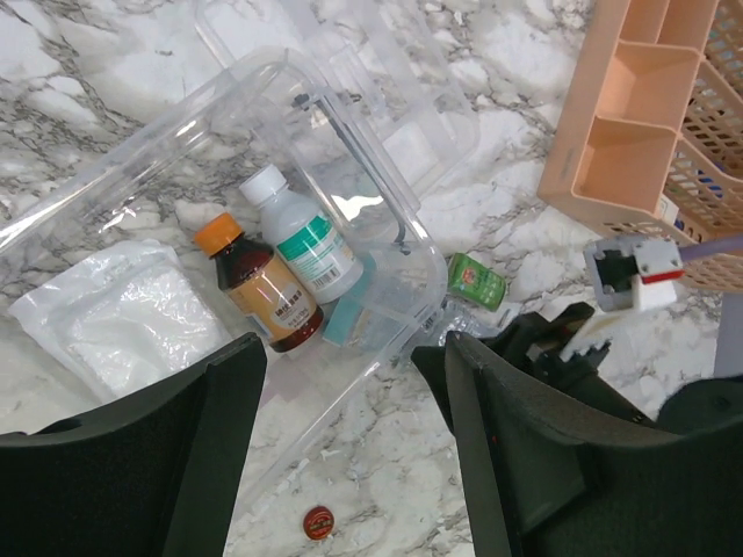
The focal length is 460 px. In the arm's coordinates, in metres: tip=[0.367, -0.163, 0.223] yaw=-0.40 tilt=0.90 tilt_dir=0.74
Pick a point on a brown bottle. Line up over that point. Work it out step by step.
Brown bottle: pixel (253, 277)
Going straight down, the gripper lands at: (243, 296)
Gap right in the image ~ 0.006 m
Gap up in the image ~ 0.012 m
Image right, in the arm's axes = (cos(yaw), sin(yaw)) = (cos(-0.40), sin(-0.40)) = (0.921, -0.389)
Image up, in the arm's axes = (-sin(yaw), cos(yaw)) = (0.389, 0.921)
Move = gap right * image right + gap up * image up = 0.006 * (0.921, -0.389) + 0.012 * (0.389, 0.921) = (0.010, 0.009) m
Goal = tip + move = (0.367, -0.163) + (0.010, 0.009) = (0.377, -0.154) m
Length of the move = sqrt(0.010**2 + 0.009**2) = 0.013 m
Lined up to begin with (within 0.02 m)? 0.013 < 0.02, so yes
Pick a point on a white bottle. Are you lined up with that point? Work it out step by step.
White bottle: pixel (295, 225)
Going straight down, the gripper lands at: (243, 296)
Gap right in the image ~ 0.034 m
Gap up in the image ~ 0.046 m
Image right, in the arm's axes = (cos(yaw), sin(yaw)) = (cos(-0.40), sin(-0.40)) = (0.921, -0.389)
Image up, in the arm's axes = (-sin(yaw), cos(yaw)) = (0.389, 0.921)
Move = gap right * image right + gap up * image up = 0.034 * (0.921, -0.389) + 0.046 * (0.389, 0.921) = (0.049, 0.029) m
Goal = tip + move = (0.367, -0.163) + (0.049, 0.029) = (0.416, -0.134) m
Length of the move = sqrt(0.049**2 + 0.029**2) = 0.057 m
Lined up (within 0.02 m)? 0.057 >= 0.02, so no
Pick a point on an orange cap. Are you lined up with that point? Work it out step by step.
Orange cap: pixel (217, 234)
Going straight down, the gripper lands at: (243, 296)
Gap right in the image ~ -0.015 m
Gap up in the image ~ 0.039 m
Image right, in the arm's axes = (cos(yaw), sin(yaw)) = (cos(-0.40), sin(-0.40)) = (0.921, -0.389)
Image up, in the arm's axes = (-sin(yaw), cos(yaw)) = (0.389, 0.921)
Move = gap right * image right + gap up * image up = -0.015 * (0.921, -0.389) + 0.039 * (0.389, 0.921) = (0.001, 0.042) m
Goal = tip + move = (0.367, -0.163) + (0.001, 0.042) = (0.368, -0.121) m
Length of the move = sqrt(0.001**2 + 0.042**2) = 0.042 m
Lined up (within 0.02 m)? 0.042 >= 0.02, so no
